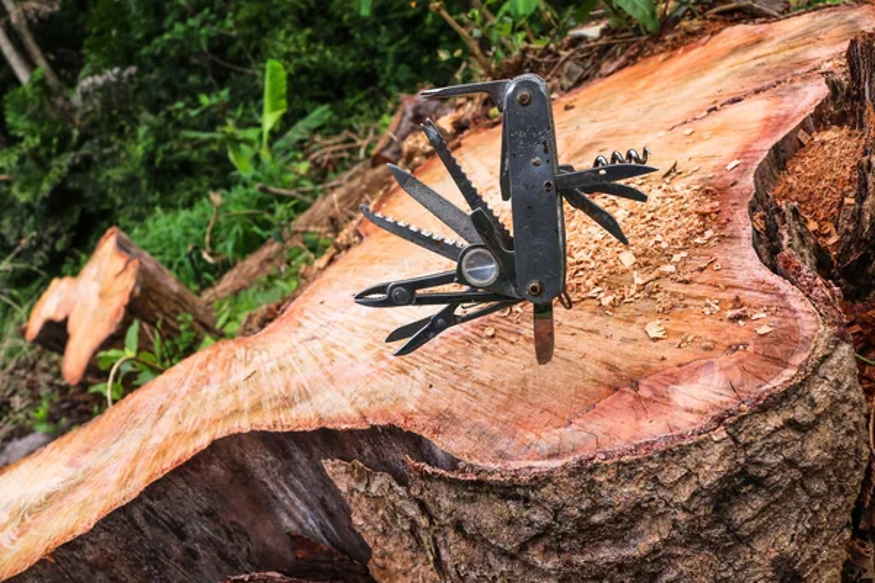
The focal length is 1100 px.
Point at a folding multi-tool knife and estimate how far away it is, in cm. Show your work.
Location: (481, 229)
Edge pixels: (400, 354), (549, 92)
Span in the image = √((549 − 400)² + (354 − 92)²) = 301 px
Real span ≈ 12.0 cm
Depth = focal length × real span / span in the image = 1100 × 12.0 / 301 = 43.9 cm
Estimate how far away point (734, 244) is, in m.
0.470
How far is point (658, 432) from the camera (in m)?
0.403
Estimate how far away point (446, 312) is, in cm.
45.1
